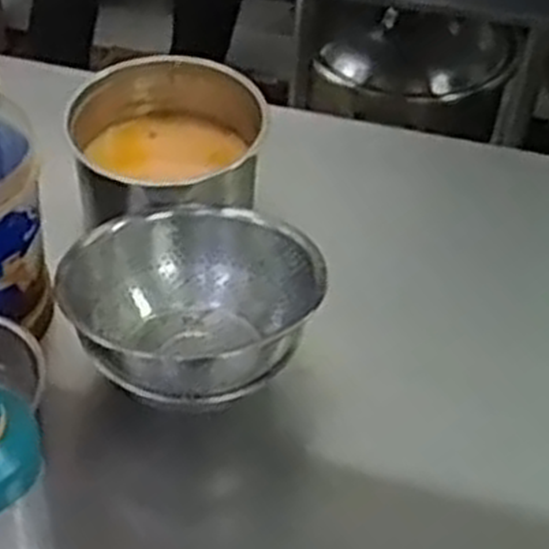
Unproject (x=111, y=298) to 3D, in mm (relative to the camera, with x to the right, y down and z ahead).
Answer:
(-125, 18, 763)

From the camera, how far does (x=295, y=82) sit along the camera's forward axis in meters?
1.671

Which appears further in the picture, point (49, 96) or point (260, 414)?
point (49, 96)

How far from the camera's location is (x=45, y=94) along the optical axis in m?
0.982

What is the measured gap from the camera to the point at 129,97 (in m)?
0.876

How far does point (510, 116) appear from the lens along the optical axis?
178.1 cm

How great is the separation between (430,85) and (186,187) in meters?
1.029

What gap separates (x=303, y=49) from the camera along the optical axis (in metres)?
1.615

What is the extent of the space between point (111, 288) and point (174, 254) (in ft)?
0.188

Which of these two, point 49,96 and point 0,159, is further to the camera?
point 49,96

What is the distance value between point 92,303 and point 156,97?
248 millimetres

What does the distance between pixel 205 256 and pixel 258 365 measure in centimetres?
10.2

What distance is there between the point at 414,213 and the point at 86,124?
0.361 metres

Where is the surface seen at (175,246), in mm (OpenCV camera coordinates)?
(-77, -22, 781)

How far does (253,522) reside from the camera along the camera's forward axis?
76.4 centimetres

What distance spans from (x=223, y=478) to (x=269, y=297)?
141mm

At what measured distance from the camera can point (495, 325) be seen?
1.070 metres

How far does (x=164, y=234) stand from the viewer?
0.776m

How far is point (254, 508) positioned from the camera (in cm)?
76.4

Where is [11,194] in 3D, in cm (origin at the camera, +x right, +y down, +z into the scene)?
(-19.3, -5.8, 71.8)
